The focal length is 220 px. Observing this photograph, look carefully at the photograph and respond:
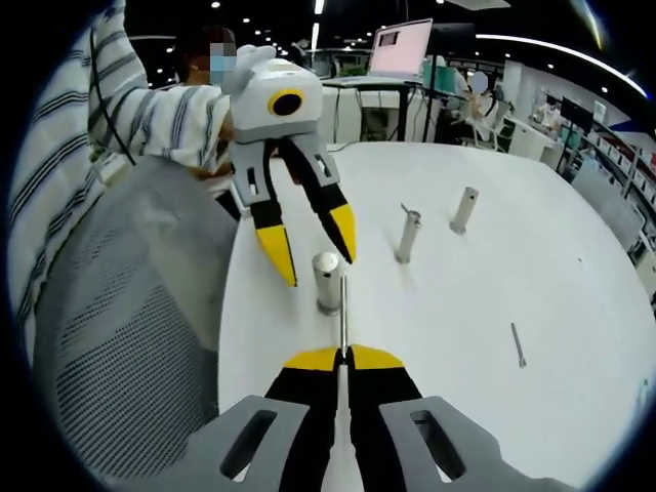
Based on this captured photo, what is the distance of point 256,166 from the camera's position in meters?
0.159

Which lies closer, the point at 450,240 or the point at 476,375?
the point at 476,375

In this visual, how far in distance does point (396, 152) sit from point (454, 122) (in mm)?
1982

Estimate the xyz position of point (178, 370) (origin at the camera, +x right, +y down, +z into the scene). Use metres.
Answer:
(-0.152, 0.114, 0.141)

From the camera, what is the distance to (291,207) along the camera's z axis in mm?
313

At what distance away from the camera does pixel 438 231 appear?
271 millimetres

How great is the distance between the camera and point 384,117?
2.052 m

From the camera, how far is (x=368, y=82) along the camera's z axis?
44.7cm

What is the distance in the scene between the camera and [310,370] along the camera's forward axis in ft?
0.261

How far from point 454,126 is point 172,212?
2442mm

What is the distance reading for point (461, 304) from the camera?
194mm

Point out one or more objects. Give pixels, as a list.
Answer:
- cotter pin [343,310]

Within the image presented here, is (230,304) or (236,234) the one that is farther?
(236,234)

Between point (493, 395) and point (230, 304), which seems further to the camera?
point (230, 304)

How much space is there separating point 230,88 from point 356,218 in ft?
0.722

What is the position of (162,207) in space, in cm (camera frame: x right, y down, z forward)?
(-19.7, -4.8, 18.2)

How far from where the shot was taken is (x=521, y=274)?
21.4cm

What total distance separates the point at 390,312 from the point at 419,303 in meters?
0.032
